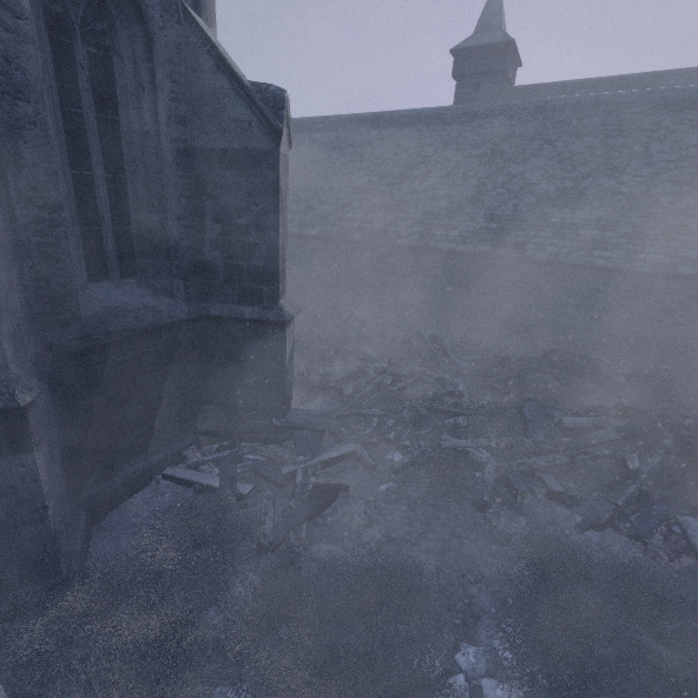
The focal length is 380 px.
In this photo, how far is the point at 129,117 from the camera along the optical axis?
4560 millimetres

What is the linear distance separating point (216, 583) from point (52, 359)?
9.61 feet

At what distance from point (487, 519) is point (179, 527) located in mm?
3964

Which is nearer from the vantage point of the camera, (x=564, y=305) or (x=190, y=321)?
(x=190, y=321)

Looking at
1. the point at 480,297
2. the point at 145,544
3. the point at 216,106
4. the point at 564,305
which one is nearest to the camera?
the point at 145,544

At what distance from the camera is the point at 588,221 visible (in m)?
12.0

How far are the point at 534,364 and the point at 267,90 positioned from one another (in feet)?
25.9

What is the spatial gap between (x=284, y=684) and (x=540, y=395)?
6799 mm

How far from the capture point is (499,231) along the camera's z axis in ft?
42.5

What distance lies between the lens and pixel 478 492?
5448 mm

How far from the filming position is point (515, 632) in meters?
3.71

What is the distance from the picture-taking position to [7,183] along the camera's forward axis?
11.3 ft

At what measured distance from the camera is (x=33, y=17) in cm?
344

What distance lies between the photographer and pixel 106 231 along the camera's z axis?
15.7 ft

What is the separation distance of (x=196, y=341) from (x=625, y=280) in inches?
468

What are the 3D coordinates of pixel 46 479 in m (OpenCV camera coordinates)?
(-2.70, 1.16, 3.45)

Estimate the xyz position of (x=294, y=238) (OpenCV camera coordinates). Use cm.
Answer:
(-246, -501, 1689)

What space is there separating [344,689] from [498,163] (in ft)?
54.4

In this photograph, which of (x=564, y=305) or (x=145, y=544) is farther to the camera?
(x=564, y=305)

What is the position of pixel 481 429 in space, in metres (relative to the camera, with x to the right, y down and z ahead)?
(2.50, 1.50, 7.12)

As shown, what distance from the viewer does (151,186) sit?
192 inches

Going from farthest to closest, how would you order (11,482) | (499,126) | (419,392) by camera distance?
1. (499,126)
2. (419,392)
3. (11,482)
